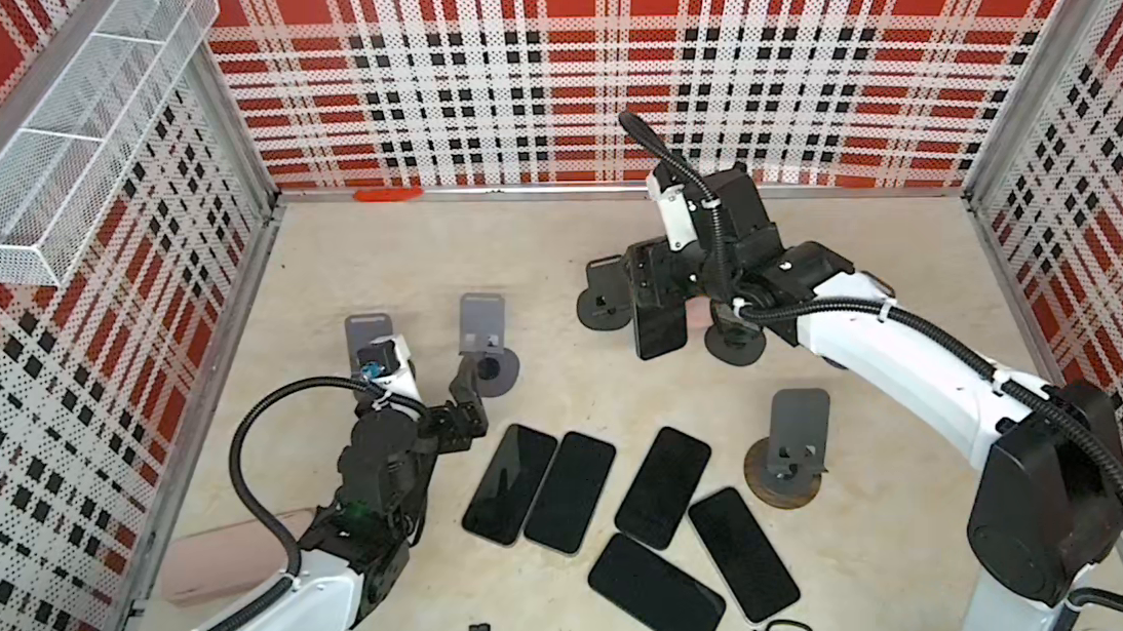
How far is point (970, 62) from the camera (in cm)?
109.3
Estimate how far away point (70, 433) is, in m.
0.817
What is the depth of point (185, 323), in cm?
105.4
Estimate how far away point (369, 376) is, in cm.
71.1
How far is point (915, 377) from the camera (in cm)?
53.2
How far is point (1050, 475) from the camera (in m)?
0.463
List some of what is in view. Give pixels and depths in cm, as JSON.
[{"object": "wooden base phone stand", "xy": [786, 468], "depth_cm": 87.1}, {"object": "white wire basket", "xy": [28, 217], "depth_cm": 69.5}]
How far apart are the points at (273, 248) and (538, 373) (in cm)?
48.5
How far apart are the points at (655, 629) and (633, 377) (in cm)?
32.2
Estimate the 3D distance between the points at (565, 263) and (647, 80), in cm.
30.1
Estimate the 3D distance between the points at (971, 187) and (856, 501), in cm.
62.3
